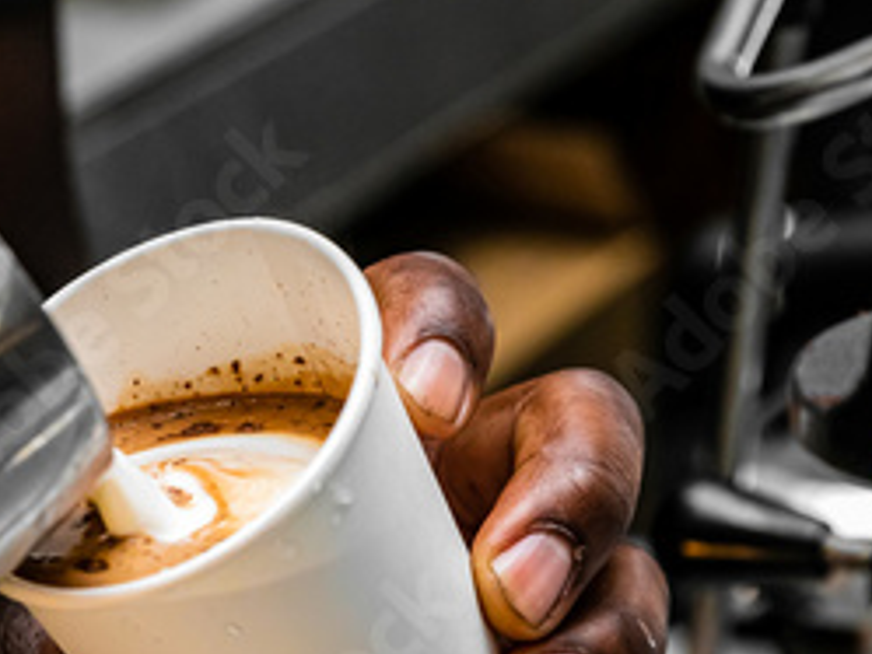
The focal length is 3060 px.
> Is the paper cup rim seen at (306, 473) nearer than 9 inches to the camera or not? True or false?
false
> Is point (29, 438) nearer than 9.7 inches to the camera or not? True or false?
false
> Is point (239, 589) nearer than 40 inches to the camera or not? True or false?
true
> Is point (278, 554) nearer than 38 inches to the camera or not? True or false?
true
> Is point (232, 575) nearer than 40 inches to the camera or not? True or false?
true
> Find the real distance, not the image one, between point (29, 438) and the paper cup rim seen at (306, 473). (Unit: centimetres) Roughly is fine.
5 centimetres
